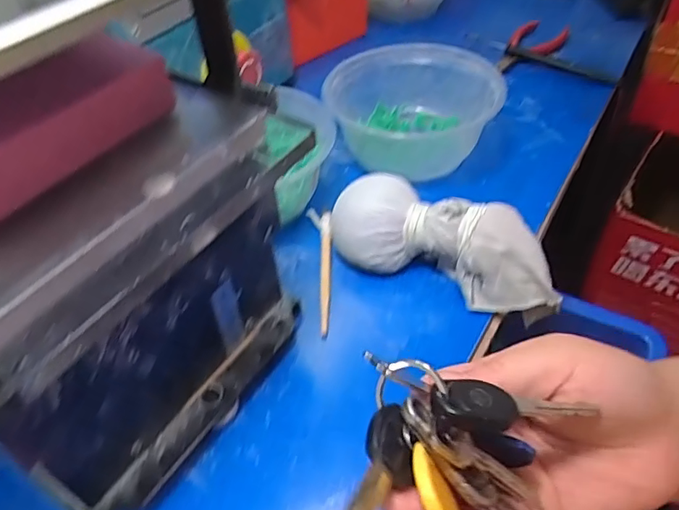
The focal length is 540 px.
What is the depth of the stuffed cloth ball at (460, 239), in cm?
34.2
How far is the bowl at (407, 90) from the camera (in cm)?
43.7
